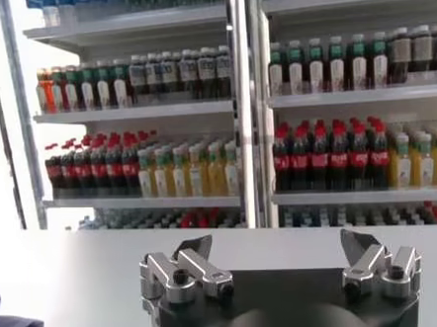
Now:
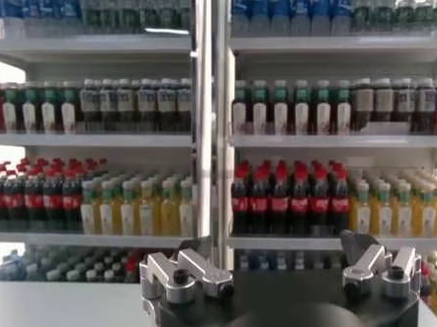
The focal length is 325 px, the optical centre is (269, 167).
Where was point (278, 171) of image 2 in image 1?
[316, 129]
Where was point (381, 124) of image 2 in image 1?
[420, 74]
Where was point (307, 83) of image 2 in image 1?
[342, 39]
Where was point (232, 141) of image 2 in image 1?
[271, 103]
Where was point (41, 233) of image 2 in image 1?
[107, 198]
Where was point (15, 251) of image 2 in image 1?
[87, 216]
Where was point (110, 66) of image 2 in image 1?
[152, 42]
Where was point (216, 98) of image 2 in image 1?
[252, 62]
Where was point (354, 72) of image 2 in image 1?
[391, 23]
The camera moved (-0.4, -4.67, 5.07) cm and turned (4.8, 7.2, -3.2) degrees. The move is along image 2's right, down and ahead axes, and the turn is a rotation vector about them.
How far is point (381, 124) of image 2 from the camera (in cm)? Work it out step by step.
In image 1: (420, 74)
Lens distortion: small
Corrected for the turn = (420, 74) rotated by (-4.8, -7.2, 3.2) degrees = (374, 113)
Disparity in y = 113 - 124 = -11 px
Pixels from centre = 113 - 167 = -54 px
Depth = (focal length × move down - pixels from centre × move ahead) / disparity = (325 × (-4.67) - (-54) × 5.07) / (-11) = (-1517.75 - (-273.78)) / (-11) = -1243.97 / (-11) = 113.1 cm
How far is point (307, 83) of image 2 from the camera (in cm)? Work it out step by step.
In image 1: (342, 39)
Lens distortion: small
Corrected for the turn = (342, 39) rotated by (-4.8, -7.2, 3.2) degrees = (305, 75)
Disparity in y = 75 - 83 = -8 px, too small to triangulate
Depth by eye ≈ 115.4 cm
